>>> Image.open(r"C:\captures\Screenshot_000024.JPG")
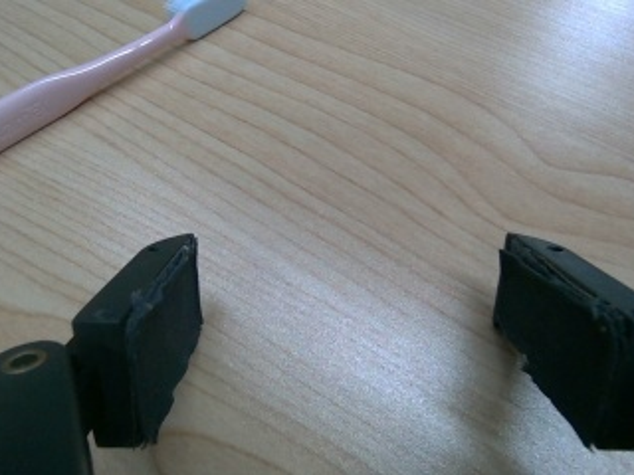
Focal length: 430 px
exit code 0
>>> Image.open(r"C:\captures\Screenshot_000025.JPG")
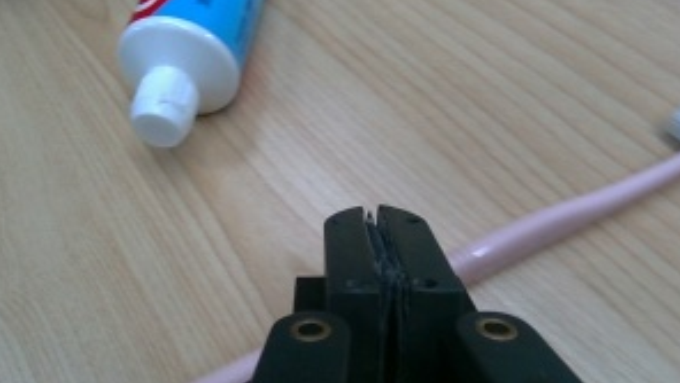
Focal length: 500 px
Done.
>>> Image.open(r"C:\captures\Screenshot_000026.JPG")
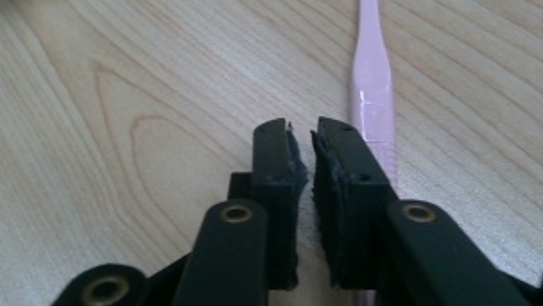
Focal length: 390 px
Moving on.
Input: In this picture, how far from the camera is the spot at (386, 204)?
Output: About 0.073 m.
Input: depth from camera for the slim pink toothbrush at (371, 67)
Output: Looks like 0.126 m.
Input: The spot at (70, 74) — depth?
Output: Roughly 0.141 m from the viewpoint.
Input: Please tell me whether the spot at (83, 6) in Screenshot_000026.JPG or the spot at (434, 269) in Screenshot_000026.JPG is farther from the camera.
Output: The spot at (83, 6) in Screenshot_000026.JPG, it's more distant.
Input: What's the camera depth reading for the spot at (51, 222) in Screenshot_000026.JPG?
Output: 0.121 m.
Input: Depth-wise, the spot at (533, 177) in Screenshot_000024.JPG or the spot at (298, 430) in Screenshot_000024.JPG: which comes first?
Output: Pretty sure it's the spot at (298, 430) in Screenshot_000024.JPG.
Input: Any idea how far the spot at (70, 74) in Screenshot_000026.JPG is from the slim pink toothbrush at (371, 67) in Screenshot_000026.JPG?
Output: It's about 0.108 m.
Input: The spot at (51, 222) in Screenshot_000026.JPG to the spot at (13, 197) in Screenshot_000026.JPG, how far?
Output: Somewhere around 0.017 m.
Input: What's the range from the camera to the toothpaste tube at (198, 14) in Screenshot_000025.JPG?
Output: It's 0.148 m away.
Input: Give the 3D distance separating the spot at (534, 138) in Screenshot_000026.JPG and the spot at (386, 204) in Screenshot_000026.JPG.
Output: It's about 0.069 m.
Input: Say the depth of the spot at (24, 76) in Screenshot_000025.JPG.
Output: That's 0.193 m.
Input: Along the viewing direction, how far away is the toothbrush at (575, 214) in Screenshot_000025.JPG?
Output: Close to 0.140 m.
